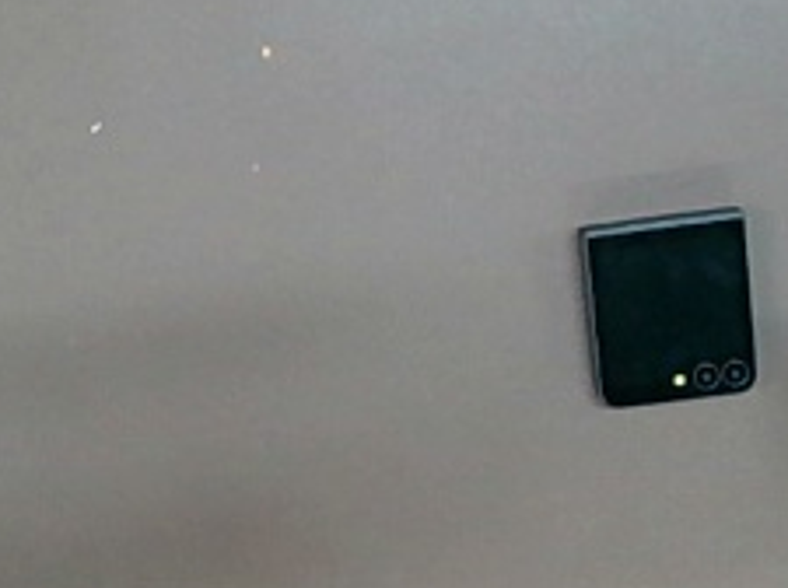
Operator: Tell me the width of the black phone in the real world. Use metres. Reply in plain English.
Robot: I'd say 0.070 metres.
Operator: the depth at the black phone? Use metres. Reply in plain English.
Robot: I'd say 0.604 metres.
